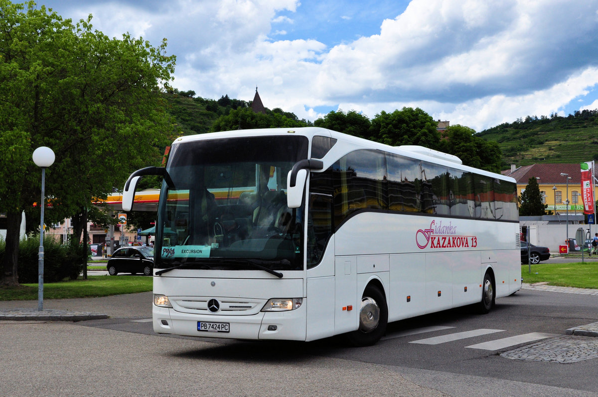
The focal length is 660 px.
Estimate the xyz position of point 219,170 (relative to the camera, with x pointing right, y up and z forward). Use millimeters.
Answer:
(-1112, 394, 9219)

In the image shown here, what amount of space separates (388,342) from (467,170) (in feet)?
19.0

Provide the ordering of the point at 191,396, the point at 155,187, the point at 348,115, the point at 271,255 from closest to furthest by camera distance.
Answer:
the point at 191,396 → the point at 271,255 → the point at 348,115 → the point at 155,187

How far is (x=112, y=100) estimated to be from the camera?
21.5 m

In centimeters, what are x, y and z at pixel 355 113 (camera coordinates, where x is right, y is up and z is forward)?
(470, 705, 5469)

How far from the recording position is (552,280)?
26.4 metres

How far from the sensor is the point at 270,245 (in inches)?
341

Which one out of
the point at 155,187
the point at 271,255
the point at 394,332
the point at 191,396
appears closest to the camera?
the point at 191,396

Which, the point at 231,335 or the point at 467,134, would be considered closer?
the point at 231,335

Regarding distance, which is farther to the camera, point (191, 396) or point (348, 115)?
point (348, 115)

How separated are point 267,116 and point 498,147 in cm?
2026

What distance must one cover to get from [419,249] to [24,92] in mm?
13258

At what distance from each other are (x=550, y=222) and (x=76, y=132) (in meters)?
64.9

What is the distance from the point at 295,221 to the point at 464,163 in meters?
47.3

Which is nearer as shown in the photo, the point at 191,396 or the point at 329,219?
the point at 191,396

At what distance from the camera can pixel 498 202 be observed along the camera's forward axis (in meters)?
16.8

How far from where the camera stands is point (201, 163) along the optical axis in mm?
9391

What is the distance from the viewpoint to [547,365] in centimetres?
858

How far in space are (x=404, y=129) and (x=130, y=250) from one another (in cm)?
2550

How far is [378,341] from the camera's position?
1085cm

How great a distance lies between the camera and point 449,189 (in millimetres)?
13789

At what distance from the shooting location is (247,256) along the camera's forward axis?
28.5ft

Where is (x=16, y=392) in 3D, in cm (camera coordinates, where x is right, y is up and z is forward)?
(-284, -194, 661)
